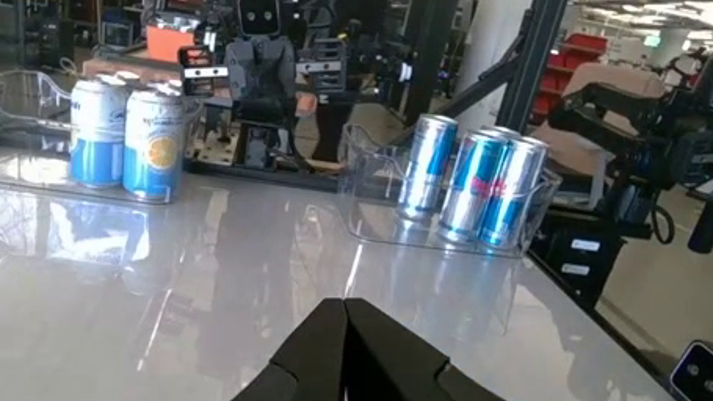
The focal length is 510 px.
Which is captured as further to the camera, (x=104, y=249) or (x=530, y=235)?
(x=530, y=235)

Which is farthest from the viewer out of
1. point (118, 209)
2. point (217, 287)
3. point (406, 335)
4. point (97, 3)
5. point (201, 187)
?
point (97, 3)

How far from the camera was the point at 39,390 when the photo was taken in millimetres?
277

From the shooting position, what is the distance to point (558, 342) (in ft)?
1.622

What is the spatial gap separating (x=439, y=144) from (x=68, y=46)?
4.172m

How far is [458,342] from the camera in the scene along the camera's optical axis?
449mm

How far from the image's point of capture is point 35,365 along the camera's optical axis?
29.5cm

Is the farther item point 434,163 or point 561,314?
point 434,163

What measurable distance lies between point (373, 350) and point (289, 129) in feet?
2.241

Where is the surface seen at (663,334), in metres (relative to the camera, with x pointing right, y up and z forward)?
(1.265, -0.559, 2.196)

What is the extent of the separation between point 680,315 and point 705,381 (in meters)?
2.315

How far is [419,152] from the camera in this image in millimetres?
721

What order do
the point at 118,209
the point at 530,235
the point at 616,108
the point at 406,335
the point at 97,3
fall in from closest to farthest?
the point at 406,335 → the point at 118,209 → the point at 530,235 → the point at 616,108 → the point at 97,3

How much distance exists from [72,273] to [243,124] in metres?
0.392

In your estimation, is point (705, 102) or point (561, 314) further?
point (705, 102)

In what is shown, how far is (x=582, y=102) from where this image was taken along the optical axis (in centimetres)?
90.9

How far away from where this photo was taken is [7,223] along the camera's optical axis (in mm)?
457

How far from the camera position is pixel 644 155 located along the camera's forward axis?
2.695 feet

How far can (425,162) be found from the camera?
28.18 inches

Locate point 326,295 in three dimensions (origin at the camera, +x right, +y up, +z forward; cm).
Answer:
(-2.8, -8.5, 45.3)

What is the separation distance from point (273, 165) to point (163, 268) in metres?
0.356

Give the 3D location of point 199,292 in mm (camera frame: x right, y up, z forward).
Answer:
(-133, -77, 414)

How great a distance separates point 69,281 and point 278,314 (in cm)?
17.3
